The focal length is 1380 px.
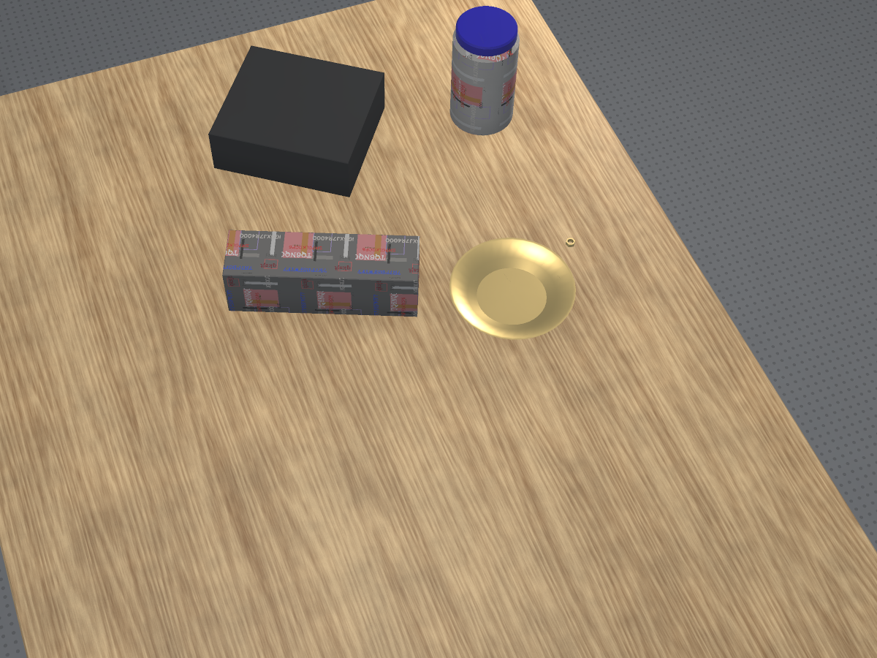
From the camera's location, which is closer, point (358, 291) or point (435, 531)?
point (435, 531)

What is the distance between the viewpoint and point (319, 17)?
1826 mm

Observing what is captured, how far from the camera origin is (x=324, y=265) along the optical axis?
4.950 ft

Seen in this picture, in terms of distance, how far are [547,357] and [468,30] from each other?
39.6 cm

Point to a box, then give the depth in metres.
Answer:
(321, 273), 1.502 metres

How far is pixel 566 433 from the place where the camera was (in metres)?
1.47

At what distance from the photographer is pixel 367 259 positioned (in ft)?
4.97

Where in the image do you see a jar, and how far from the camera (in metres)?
(484, 70), 1.613 metres

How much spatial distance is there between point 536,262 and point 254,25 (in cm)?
155.0

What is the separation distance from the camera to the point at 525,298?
1567 mm

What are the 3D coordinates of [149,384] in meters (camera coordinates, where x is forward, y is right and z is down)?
(1.497, -0.314, 0.061)

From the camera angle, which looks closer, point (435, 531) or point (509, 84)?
point (435, 531)

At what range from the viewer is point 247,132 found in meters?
1.62

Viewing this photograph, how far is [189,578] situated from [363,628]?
182 millimetres

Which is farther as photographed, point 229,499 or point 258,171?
point 258,171

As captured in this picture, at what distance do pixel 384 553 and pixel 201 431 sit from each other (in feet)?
0.80

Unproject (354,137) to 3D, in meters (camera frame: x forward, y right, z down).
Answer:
(1.624, -0.100, -0.226)

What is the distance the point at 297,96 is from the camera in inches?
65.33

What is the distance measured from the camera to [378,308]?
1543 mm
